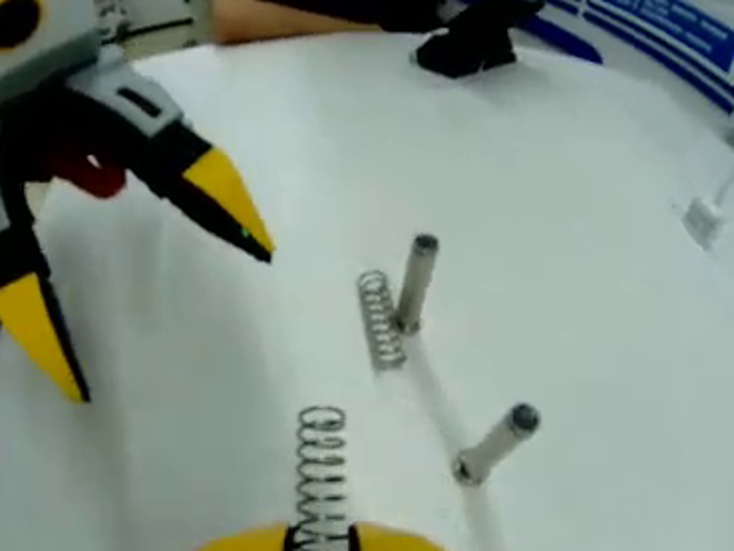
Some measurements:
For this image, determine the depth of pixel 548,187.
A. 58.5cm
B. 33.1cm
B. 33.1cm
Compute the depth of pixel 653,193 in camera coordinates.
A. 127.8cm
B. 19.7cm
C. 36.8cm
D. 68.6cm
C. 36.8cm
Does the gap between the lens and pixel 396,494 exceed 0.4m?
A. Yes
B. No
B. No
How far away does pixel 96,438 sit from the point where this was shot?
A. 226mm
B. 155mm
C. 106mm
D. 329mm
B. 155mm
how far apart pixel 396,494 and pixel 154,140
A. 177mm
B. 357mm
A. 177mm
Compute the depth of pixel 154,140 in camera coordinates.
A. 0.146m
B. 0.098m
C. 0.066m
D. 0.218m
A. 0.146m
